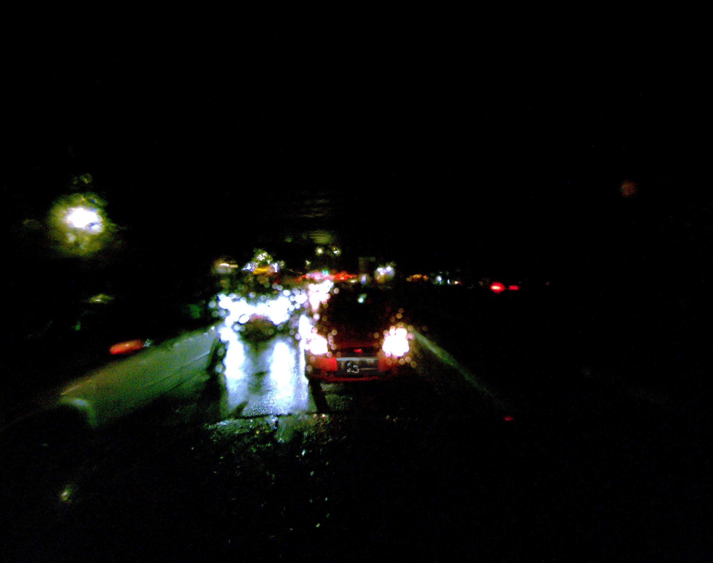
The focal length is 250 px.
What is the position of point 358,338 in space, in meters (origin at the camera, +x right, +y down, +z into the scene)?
(0.01, 0.82, 3.78)

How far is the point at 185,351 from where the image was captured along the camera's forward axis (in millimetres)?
3497

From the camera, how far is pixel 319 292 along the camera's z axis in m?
34.9

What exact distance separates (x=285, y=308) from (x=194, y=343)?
484cm

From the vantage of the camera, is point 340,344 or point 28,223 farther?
point 28,223

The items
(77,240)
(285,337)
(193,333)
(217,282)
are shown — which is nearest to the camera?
(193,333)

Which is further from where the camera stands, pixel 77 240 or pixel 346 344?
pixel 77 240

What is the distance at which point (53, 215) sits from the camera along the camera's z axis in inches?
389

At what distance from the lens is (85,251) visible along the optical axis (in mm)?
11061

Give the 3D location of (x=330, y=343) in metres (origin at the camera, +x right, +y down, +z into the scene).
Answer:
(-0.40, 0.86, 3.65)

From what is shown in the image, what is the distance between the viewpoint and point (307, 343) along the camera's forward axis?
13.2 feet

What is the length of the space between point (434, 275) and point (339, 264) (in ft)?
85.2

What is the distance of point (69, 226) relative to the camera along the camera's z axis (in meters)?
10.4

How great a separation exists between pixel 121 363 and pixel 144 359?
334mm

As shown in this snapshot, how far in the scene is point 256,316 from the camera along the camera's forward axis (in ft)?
26.7

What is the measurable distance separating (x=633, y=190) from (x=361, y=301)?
403 cm

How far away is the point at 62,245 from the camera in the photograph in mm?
10177

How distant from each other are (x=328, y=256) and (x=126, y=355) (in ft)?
237

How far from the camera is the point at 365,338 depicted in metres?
3.76

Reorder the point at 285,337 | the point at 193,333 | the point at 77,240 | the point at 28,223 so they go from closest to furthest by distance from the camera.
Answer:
the point at 193,333 < the point at 285,337 < the point at 28,223 < the point at 77,240

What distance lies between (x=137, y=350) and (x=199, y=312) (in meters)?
1.71

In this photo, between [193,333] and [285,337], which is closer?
[193,333]

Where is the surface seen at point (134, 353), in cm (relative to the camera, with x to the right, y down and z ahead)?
(-234, 73, 262)
